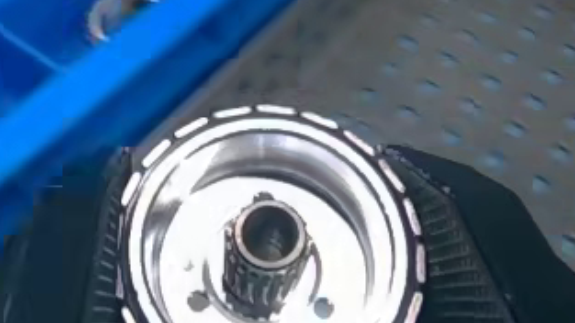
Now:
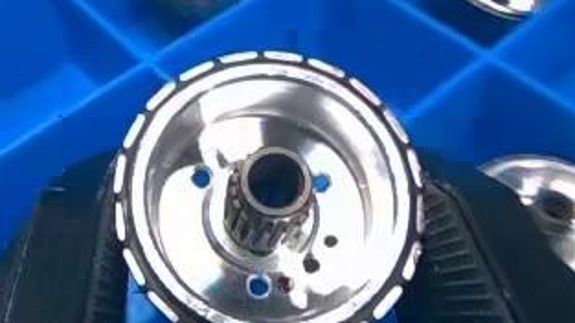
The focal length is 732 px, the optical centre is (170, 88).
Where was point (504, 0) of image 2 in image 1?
out of view
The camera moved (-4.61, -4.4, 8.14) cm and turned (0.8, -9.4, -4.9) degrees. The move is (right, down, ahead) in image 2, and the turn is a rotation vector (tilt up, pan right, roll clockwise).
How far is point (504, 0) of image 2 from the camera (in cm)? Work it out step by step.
In image 1: out of view, so can't triangulate
Depth ~ 18.3 cm
